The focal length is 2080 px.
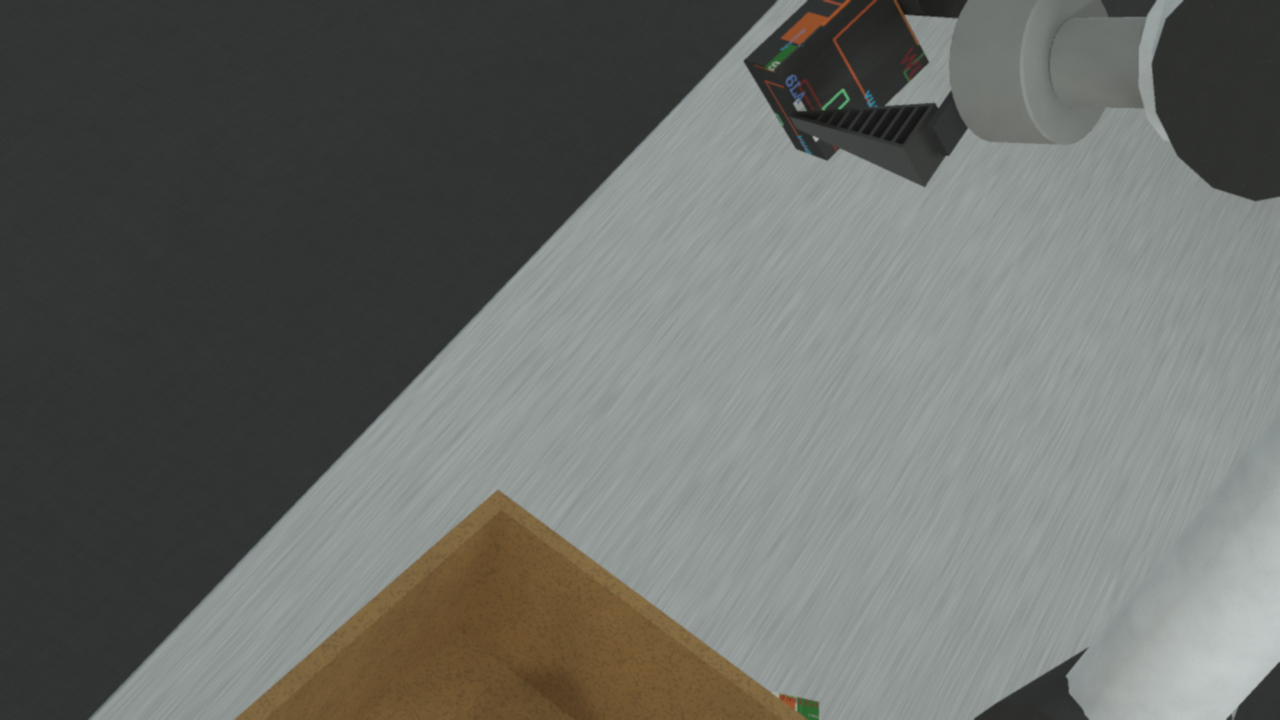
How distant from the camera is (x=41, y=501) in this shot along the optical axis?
7.422 ft

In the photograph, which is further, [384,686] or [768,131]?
[768,131]

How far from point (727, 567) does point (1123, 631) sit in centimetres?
34.8

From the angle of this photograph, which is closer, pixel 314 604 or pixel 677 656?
pixel 677 656

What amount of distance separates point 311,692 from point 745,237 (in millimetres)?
642

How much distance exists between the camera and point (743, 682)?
3.790ft

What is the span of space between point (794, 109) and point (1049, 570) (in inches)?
18.48

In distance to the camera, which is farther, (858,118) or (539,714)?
(539,714)

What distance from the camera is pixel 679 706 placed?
3.902 feet

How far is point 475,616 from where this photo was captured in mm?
1256

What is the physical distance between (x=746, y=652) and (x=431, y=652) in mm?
209

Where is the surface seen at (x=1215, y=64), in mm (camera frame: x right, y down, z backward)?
(259, -133, -936)

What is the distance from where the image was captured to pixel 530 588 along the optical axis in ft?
3.979

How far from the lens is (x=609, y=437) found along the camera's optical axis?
142.7 cm

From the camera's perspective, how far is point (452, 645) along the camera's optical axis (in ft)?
4.145

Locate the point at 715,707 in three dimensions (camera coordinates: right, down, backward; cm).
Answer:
(4.3, 19.6, -117.2)

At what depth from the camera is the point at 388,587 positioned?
3.714 ft
